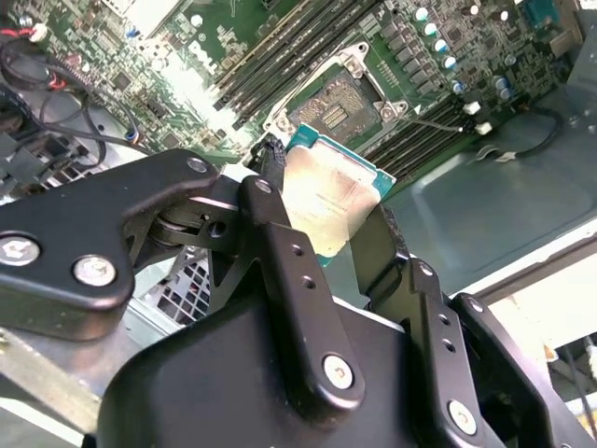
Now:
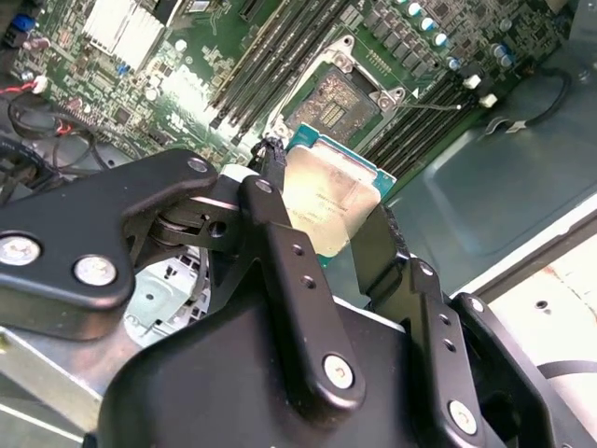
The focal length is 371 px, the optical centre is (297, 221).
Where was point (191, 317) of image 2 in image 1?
[162, 297]
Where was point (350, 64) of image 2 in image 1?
[361, 71]
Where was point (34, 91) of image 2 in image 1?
[32, 38]
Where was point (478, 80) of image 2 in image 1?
[478, 107]
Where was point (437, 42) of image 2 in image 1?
[446, 65]
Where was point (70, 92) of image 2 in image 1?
[70, 47]
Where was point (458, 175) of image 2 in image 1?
[445, 194]
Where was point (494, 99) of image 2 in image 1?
[489, 128]
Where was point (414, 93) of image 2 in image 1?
[416, 109]
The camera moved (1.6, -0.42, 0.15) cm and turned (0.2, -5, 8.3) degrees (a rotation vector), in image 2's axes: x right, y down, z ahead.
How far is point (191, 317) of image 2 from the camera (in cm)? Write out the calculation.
Match in image 1: (162, 297)
Lens distortion: small
With the camera's turn undone = (162, 297) rotated by (-0.2, 5, -8.3) degrees = (209, 312)
Disparity in x = 209 − 191 = 18 px
Pixels from centre = 209 − 297 = -88 px
Depth = (focal length × move right − pixels from centre × move ahead) ÷ disparity = (371 × 1.6 − (-88) × 0.15) ÷ 18 = (593.6 − (-13.2)) ÷ 18 = 606.8 ÷ 18 = 33.7 cm
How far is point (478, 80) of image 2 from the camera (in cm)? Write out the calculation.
Match in image 1: (478, 107)
Lens distortion: small
With the camera's turn undone = (478, 107) rotated by (-0.2, 5, -8.3) degrees = (500, 75)
Disparity in x = 500 − 478 = 22 px
Pixels from centre = 500 − 297 = 203 px
Depth = (focal length × move right − pixels from centre × move ahead) ÷ disparity = (371 × 1.6 − 203 × 0.15) ÷ 22 = (593.6 − 30.45) ÷ 22 = 563.15 ÷ 22 = 25.6 cm
